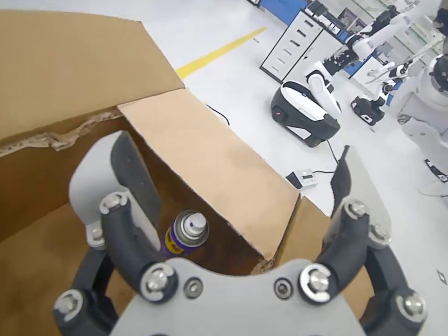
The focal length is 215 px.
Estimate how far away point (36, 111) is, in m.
0.170
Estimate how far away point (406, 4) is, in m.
1.714
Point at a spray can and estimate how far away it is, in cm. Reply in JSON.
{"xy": [186, 234], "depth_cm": 23.7}
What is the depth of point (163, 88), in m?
0.293
